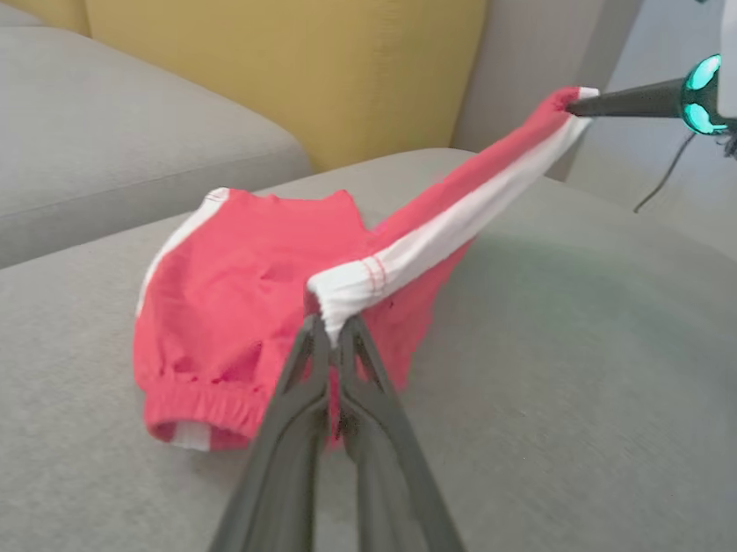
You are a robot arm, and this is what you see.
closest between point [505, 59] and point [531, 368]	Point [531, 368]
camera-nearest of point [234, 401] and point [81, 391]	Point [234, 401]
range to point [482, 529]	20.2cm
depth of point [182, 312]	24.4cm
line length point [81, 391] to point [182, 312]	6.7cm
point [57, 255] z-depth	31.5cm
